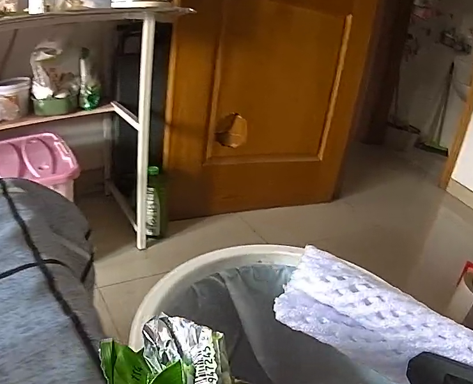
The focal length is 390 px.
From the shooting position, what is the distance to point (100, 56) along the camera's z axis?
126.2 cm

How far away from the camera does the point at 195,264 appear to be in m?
0.316

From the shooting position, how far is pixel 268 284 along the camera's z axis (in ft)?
1.171

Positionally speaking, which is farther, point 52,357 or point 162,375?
point 52,357

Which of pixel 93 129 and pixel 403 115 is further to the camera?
pixel 403 115

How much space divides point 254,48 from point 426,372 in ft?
3.999

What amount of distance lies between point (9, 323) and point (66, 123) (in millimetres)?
1151

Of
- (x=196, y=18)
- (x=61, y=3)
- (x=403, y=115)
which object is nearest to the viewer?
(x=61, y=3)

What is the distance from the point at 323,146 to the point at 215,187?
1.597 feet

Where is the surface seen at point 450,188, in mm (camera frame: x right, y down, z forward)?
(1403, -111, 2341)

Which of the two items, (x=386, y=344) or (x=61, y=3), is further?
(x=61, y=3)

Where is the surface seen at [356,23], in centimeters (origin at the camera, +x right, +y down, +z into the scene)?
(45.6, -66.8, 136.0)

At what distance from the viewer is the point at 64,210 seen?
0.486 meters

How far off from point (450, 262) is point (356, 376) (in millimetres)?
1434

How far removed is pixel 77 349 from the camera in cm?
21.3

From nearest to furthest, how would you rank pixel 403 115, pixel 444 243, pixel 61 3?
pixel 61 3, pixel 444 243, pixel 403 115

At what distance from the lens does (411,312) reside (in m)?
0.157

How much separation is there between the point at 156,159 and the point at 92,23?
540 millimetres

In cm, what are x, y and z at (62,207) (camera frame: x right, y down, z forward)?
(-22.7, 1.3, 48.3)

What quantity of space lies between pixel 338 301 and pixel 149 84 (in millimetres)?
920

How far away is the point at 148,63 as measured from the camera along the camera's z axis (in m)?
0.957

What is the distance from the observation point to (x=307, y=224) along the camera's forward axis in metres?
1.521

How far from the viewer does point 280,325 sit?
362 millimetres
